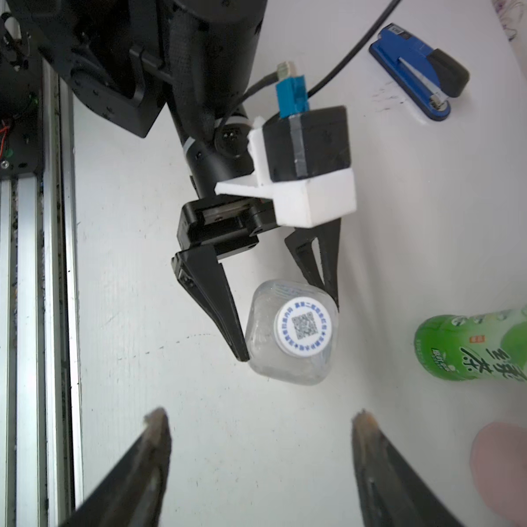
Do you know how wide the white cap at <302, 319> is? Give it in millimetres. Answer in JSON. -> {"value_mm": 30}
depth check: the white cap at <302, 319> vs the blue stapler at <422, 68>, which is farther
Answer in JSON. -> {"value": "blue stapler"}
